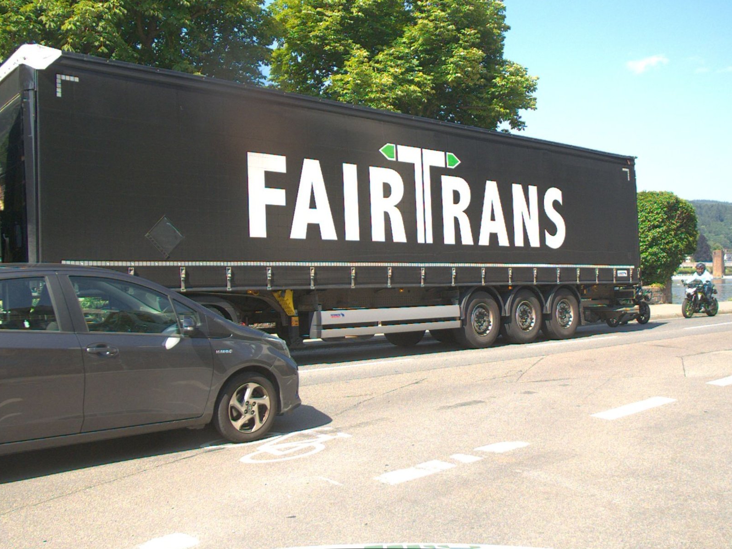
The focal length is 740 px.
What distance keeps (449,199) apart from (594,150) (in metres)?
4.98

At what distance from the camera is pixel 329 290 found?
1235 centimetres

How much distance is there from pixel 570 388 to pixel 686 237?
2306 cm

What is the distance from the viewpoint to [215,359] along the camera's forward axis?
6.25 meters

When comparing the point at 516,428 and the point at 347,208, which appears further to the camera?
the point at 347,208

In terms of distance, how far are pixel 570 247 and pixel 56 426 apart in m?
12.2

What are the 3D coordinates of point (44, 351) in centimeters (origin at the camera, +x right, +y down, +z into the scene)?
(-230, 52, 535)

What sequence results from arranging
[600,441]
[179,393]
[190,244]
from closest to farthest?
[179,393] → [600,441] → [190,244]

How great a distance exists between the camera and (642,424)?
7.03 meters

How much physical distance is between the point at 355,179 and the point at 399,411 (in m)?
5.22

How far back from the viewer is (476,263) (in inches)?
546

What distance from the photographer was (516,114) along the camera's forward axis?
27.9 m

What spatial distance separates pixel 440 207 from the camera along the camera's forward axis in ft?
43.3

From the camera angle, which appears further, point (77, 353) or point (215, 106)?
point (215, 106)

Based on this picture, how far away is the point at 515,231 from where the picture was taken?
14.6 meters

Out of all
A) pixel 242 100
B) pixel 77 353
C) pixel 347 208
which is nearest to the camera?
pixel 77 353

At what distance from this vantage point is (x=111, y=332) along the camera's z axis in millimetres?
5763

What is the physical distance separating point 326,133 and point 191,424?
648 centimetres

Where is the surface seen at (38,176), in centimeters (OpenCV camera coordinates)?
(-398, -113, 907)

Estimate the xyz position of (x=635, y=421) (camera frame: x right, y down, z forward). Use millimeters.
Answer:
(2629, 1369, 7158)

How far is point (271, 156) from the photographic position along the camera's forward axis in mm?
11062

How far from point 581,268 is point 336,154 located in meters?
6.87

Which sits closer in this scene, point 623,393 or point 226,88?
point 623,393
